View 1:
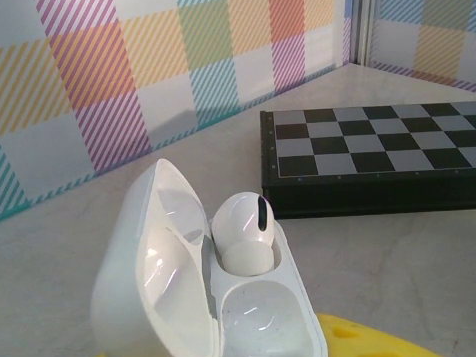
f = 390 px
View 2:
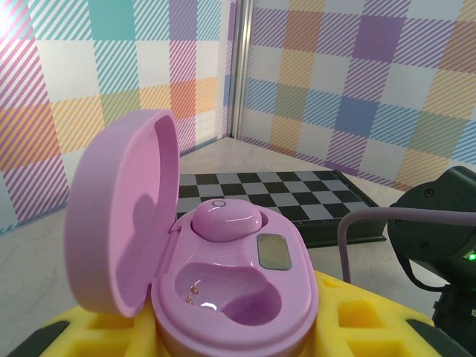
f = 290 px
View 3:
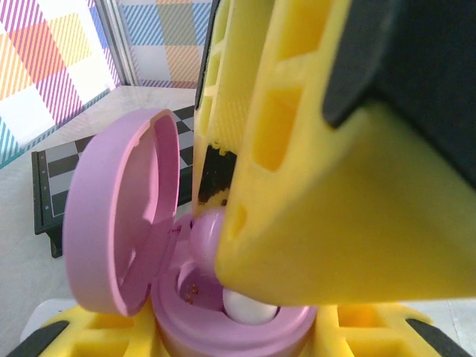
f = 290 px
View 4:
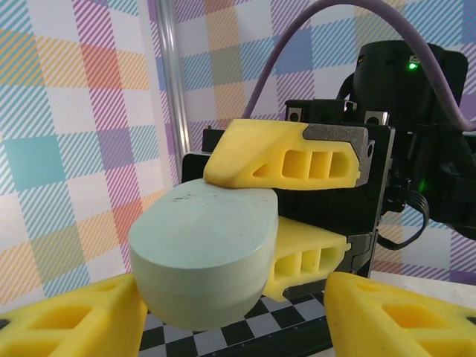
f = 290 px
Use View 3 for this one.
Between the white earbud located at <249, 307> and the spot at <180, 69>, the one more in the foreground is the white earbud located at <249, 307>.
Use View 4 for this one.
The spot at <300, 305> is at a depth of 45 centimetres.
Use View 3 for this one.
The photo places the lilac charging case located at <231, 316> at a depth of 6 centimetres.
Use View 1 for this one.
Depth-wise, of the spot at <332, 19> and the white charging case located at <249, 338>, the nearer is the white charging case located at <249, 338>.
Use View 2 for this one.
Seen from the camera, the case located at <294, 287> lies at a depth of 7 centimetres.
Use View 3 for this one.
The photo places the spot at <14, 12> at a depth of 50 centimetres.
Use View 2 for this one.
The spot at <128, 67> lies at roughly 55 centimetres from the camera.
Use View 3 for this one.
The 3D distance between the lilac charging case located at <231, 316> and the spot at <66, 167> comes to 40 centimetres.
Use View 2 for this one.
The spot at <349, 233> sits 46 centimetres from the camera.
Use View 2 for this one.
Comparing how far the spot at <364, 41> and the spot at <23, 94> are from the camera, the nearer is the spot at <23, 94>.
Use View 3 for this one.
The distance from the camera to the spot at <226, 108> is 6 centimetres.
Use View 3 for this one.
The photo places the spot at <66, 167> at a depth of 38 centimetres.
